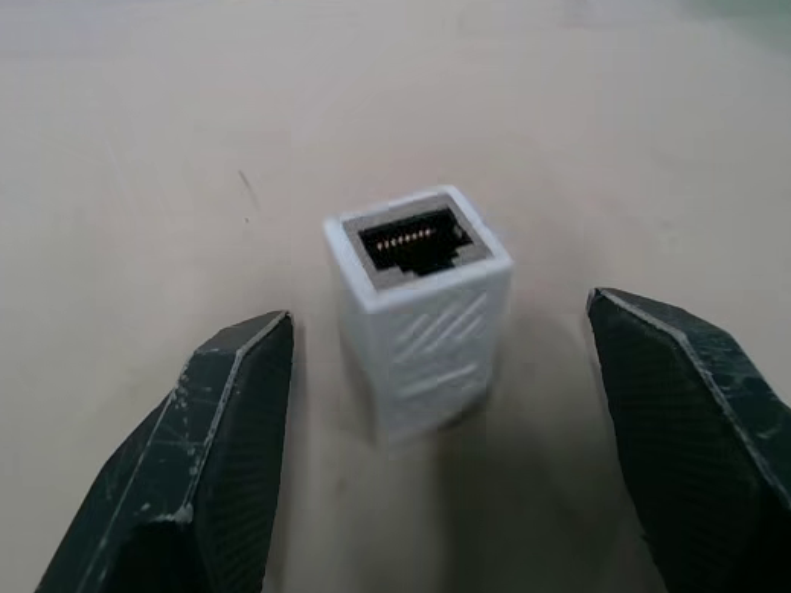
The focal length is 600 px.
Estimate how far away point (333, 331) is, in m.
0.108
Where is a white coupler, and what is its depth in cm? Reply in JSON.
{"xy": [418, 319], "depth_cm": 8.3}
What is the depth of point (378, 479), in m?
0.093
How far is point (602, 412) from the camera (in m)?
0.099
